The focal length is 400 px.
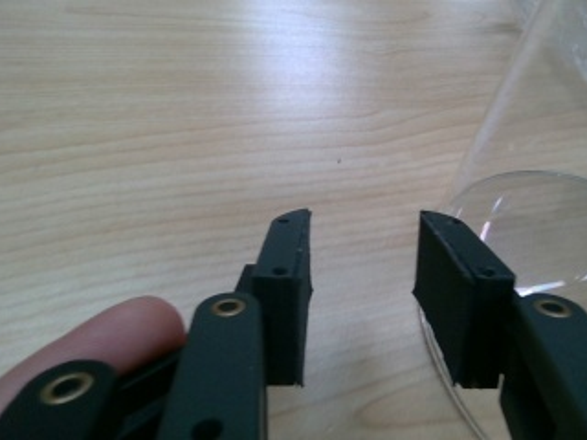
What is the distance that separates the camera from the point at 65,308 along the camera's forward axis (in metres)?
0.130

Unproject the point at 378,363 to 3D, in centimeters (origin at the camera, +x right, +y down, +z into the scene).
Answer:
(2.7, 4.6, 12.4)

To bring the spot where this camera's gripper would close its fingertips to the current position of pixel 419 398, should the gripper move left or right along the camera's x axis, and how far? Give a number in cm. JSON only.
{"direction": "right", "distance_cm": 1.8}

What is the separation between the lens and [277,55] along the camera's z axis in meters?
0.215

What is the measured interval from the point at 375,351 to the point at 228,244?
6.3cm

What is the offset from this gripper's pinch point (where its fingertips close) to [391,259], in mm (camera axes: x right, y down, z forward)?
(17, 7, 34)

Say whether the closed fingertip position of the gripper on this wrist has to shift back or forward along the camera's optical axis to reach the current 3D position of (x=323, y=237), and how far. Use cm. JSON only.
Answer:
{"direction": "forward", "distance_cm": 3.8}

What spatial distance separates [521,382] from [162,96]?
18.1cm

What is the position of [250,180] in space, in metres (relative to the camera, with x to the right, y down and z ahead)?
(-0.017, -0.016, 0.164)

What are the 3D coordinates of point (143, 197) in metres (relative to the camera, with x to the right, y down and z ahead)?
(-0.056, -0.009, 0.156)

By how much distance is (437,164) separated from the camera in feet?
0.580

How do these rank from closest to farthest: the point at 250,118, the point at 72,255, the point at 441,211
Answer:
1. the point at 72,255
2. the point at 441,211
3. the point at 250,118

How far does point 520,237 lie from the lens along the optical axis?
156 millimetres

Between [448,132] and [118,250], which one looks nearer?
[118,250]

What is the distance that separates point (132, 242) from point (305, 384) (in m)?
0.077

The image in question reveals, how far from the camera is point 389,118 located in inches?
7.57

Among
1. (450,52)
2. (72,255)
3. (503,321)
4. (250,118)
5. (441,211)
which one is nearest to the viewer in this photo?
(503,321)

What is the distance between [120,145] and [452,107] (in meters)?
0.159

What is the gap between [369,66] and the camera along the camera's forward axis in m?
0.215

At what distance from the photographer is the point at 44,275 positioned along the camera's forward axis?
136mm

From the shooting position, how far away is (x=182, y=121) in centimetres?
18.1

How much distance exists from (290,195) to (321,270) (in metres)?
0.035

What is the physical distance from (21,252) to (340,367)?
0.112 metres

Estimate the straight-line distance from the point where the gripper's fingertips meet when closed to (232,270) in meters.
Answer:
0.051

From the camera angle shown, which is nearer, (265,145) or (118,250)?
(118,250)

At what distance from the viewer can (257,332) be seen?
0.065m

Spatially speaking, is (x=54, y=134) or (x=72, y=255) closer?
(x=72, y=255)
